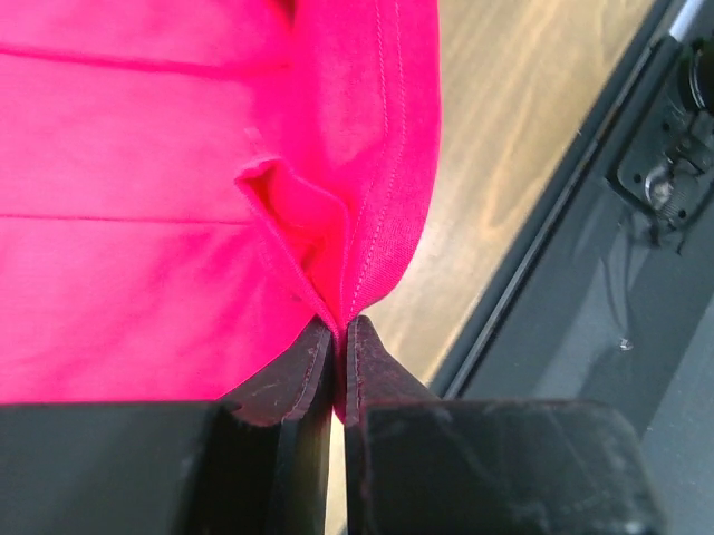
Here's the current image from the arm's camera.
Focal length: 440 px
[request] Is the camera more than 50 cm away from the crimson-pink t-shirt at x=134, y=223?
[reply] No.
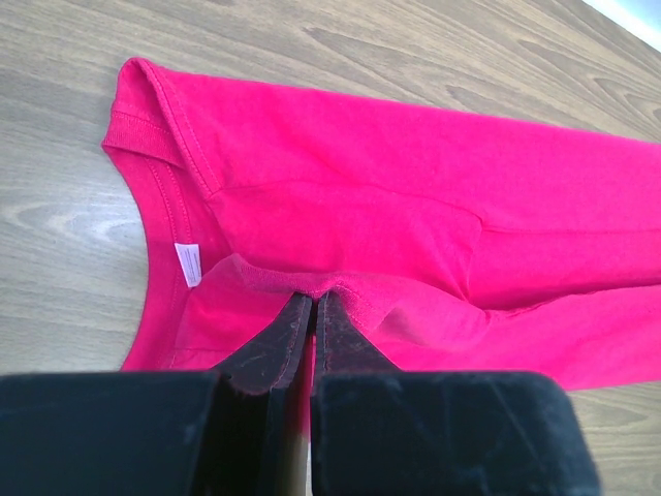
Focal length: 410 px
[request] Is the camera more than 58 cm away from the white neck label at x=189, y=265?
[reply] No.
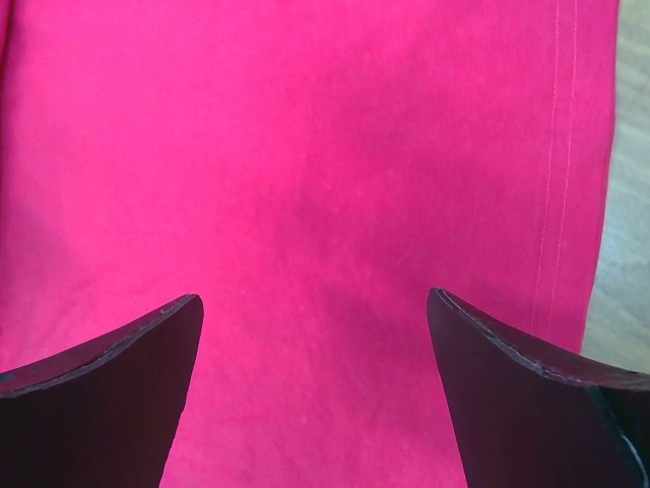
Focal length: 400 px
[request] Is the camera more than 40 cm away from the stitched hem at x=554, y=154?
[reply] No.
